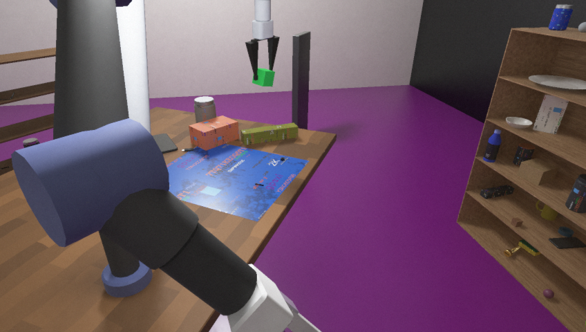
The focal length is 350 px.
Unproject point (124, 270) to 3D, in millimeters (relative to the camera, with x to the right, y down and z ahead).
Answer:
(-304, 189, 634)

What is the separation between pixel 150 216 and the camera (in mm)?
231

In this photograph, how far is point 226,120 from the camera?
4.155 feet

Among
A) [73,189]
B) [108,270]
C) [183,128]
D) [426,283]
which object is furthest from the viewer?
[426,283]

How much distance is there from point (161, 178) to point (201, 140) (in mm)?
978

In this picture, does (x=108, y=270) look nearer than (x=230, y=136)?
Yes

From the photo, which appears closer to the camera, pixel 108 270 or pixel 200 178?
pixel 108 270

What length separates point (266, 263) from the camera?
1829 mm

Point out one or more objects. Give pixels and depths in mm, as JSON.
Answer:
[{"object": "phone", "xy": [165, 143], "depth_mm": 1221}, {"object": "box", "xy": [213, 132], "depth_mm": 1191}, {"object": "block", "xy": [265, 77], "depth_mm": 1068}]

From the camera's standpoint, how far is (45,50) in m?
1.974

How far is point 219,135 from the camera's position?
1.212m

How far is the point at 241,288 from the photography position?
0.869 feet

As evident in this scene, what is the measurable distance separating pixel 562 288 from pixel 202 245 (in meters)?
2.064

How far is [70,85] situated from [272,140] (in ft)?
3.346

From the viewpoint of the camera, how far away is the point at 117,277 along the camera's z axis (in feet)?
2.095

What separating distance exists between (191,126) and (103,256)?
57.0 centimetres

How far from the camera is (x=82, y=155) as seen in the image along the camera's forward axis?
0.686 ft

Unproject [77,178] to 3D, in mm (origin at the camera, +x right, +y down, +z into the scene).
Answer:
(-124, 7, 202)
